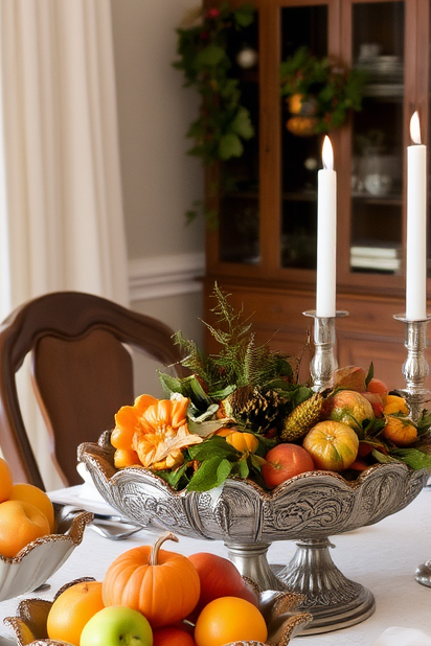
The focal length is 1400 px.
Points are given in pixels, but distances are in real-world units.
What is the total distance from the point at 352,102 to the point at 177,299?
1.04 metres

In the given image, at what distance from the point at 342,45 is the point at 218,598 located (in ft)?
10.2

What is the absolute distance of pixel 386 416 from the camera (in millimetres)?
1521

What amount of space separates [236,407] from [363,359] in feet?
8.98

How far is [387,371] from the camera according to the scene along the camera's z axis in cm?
415

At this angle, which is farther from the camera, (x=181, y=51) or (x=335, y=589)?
(x=181, y=51)

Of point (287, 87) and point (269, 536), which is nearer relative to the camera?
point (269, 536)

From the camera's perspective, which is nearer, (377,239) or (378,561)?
(378,561)

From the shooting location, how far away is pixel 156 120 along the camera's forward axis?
15.4ft

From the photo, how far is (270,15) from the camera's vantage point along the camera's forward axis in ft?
14.0

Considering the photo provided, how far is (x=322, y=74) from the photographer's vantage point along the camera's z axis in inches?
162

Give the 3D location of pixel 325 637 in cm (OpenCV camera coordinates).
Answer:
(12, 33, 148)

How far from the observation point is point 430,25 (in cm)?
393

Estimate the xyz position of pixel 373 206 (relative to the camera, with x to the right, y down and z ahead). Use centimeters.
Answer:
(47, -35, 417)

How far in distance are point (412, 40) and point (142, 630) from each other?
3.06 m

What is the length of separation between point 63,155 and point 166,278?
675 mm

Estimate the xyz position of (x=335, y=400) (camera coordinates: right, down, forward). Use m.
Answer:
(0.13, 0.08, 1.50)

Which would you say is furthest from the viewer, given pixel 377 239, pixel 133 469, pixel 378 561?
pixel 377 239

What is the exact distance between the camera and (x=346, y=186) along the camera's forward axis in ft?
13.7

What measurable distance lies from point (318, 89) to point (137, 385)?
126 centimetres

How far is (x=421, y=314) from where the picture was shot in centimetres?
160

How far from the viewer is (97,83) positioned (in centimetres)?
427

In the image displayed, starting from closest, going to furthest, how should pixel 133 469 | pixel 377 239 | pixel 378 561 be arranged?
1. pixel 133 469
2. pixel 378 561
3. pixel 377 239
